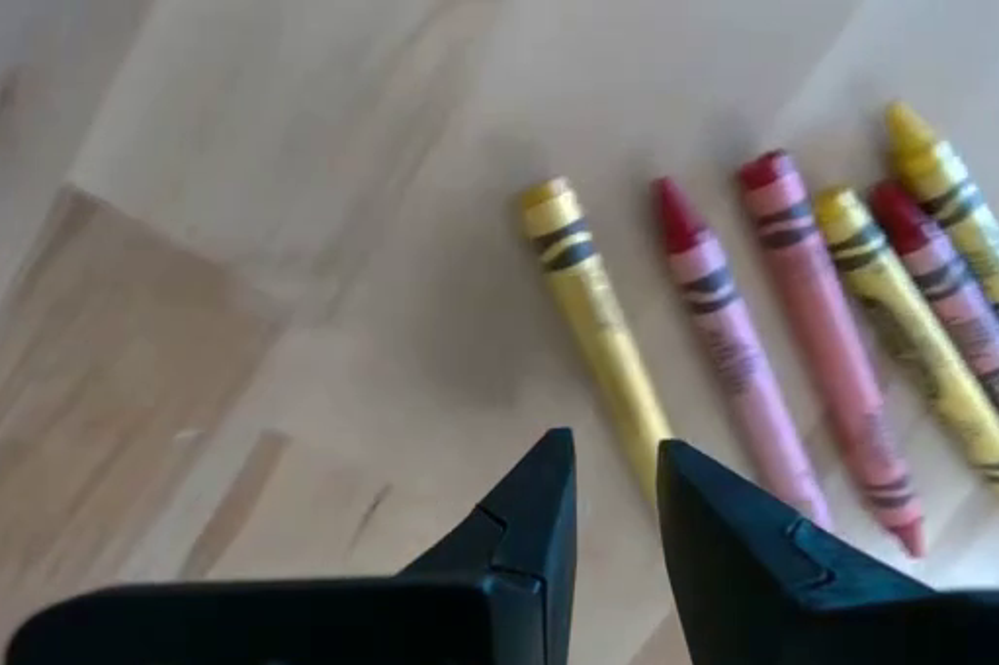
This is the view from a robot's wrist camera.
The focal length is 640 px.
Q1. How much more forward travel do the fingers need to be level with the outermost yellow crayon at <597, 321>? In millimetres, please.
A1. 12

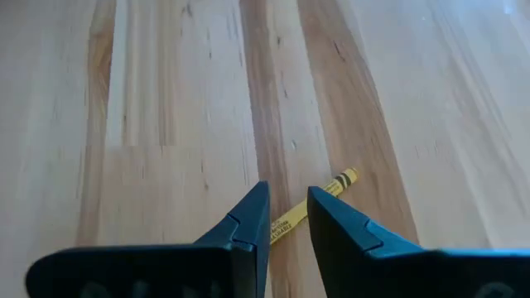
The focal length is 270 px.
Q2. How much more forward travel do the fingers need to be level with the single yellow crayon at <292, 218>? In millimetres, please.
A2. 30

